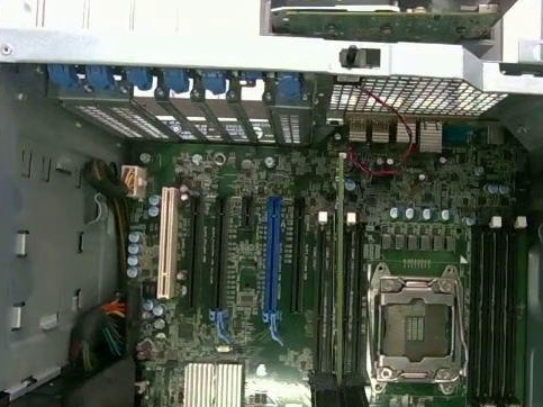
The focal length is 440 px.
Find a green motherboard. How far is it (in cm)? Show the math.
Location: (288, 232)
Edge pixels: (144, 299), (525, 286)
Size in pixels = √((525 - 144)² + (299 - 286)²) = 381 px
Actual size ≈ 30.6 cm
Distance from the camera = focal length · actual size / size in pixels = 440 · 30.6 / 381 = 35.3 cm
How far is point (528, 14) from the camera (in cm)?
38.9
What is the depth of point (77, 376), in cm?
26.7
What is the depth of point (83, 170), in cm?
29.4
